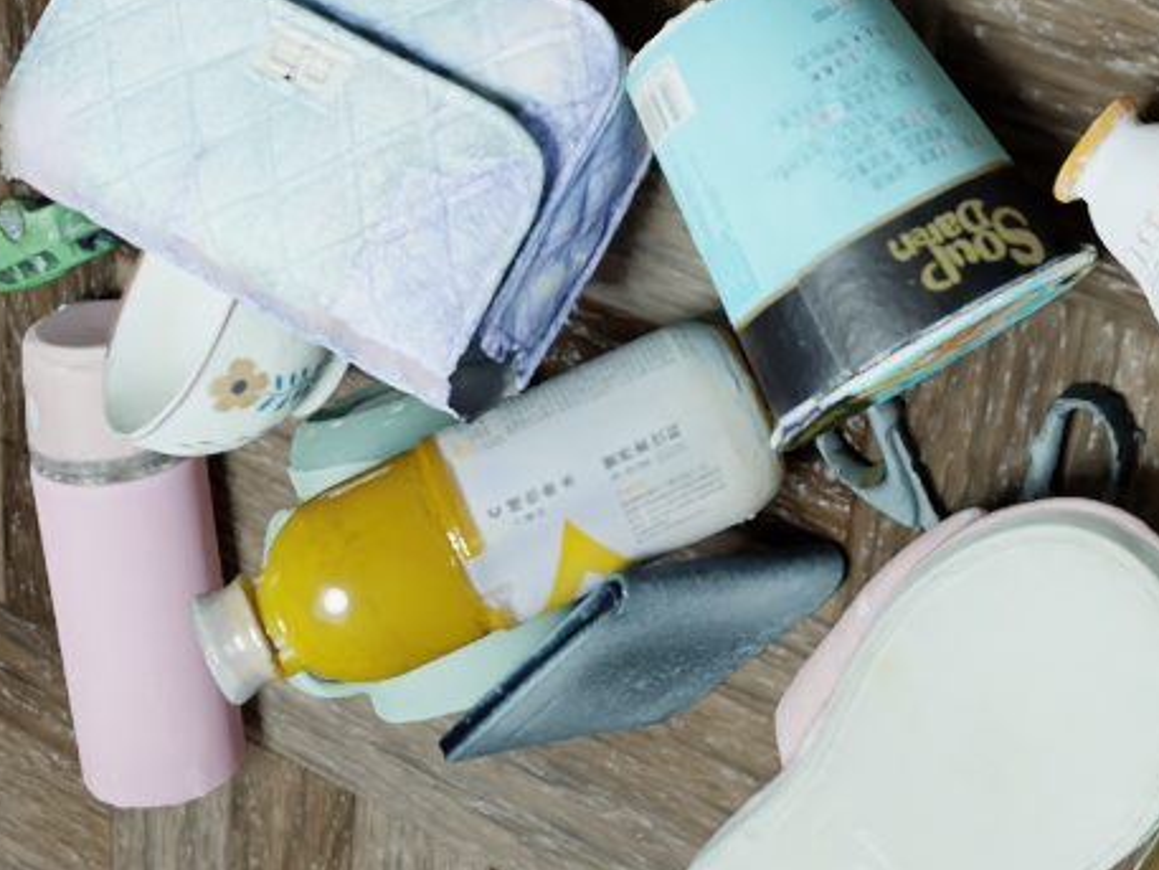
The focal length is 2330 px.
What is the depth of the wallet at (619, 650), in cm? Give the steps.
Edges: (444, 756), (842, 553)
True size parallel to the image plane ~ 15.0 cm
Size in pixels = sqrt((842 - 444)**2 + (756 - 553)**2) = 447 px
Depth = focal length * true size / size in pixels = 2330 * 15.0 / 447 = 78.2 cm
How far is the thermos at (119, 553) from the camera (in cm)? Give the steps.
Edges: (90, 301), (173, 805)
True size parallel to the image plane ~ 20.4 cm
Size in pixels = sqrt((173 - 90)**2 + (805 - 301)**2) = 511 px
Depth = focal length * true size / size in pixels = 2330 * 20.4 / 511 = 93.0 cm
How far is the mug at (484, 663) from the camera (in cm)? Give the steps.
Edges: (410, 394), (410, 724)
True size parallel to the image plane ~ 11.4 cm
Size in pixels = 724 - 394 = 330 px
Depth = focal length * true size / size in pixels = 2330 * 11.4 / 330 = 80.5 cm
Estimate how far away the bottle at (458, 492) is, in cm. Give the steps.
Edges: (205, 658), (759, 398)
True size parallel to the image plane ~ 19.5 cm
Size in pixels = sqrt((759 - 205)**2 + (658 - 398)**2) = 612 px
Depth = focal length * true size / size in pixels = 2330 * 19.5 / 612 = 74.2 cm
